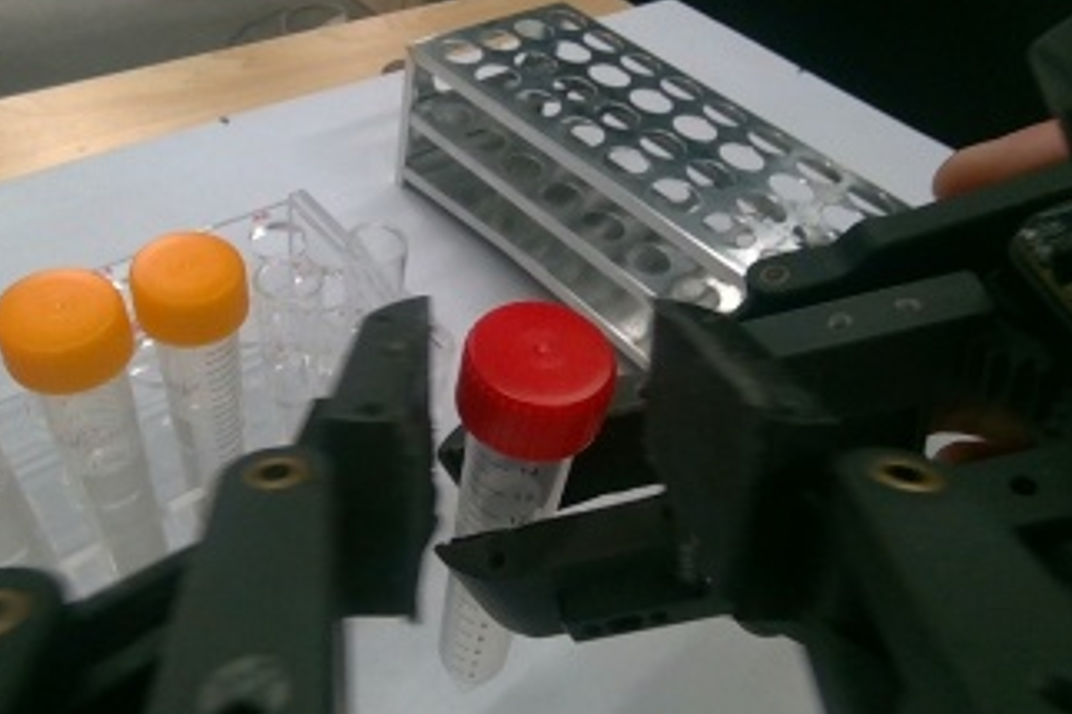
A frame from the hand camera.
Q: To slide the red cap at pixel x=539, y=357 horizontally in the image until it touches the orange cap at pixel x=61, y=323, which way does the red cap at pixel x=539, y=357 move, left or right? Format: JSON
A: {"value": "left"}
Q: Measuring horizontal pixel position from the image's left edge, is the orange cap at pixel x=61, y=323 nearer to that edge than the red cap at pixel x=539, y=357? Format: JSON
A: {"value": "yes"}
